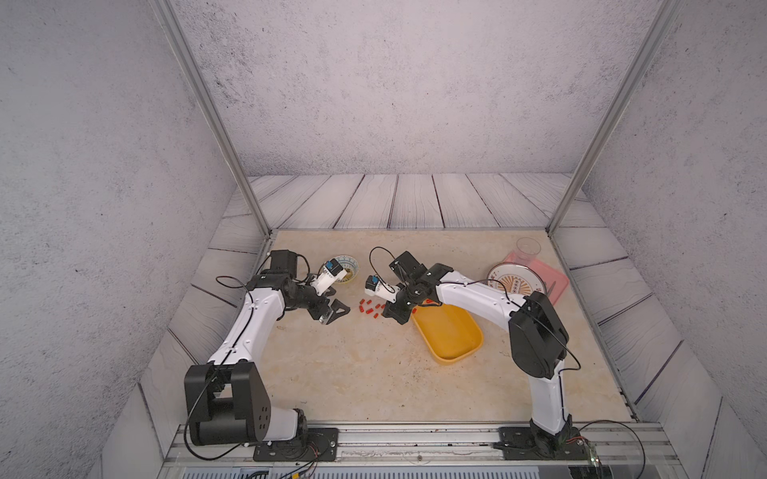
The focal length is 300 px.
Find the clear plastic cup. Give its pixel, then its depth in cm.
(528, 249), 110.3 cm
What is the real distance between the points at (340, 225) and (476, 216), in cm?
56.6
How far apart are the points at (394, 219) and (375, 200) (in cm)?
12.1
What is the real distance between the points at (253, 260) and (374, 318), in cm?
56.9
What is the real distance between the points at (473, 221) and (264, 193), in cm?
83.4
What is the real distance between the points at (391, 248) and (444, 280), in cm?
55.7
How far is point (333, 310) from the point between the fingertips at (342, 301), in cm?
9.8
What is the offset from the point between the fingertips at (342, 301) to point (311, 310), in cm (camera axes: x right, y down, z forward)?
-6.6, 0.8, -7.9
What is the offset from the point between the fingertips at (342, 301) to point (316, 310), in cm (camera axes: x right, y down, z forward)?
-4.8, 0.6, -9.5
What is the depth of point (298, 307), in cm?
71.8
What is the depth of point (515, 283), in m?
1.045
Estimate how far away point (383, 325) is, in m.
0.967
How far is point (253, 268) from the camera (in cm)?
117.8
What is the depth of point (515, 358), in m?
0.547
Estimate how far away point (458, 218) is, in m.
1.235
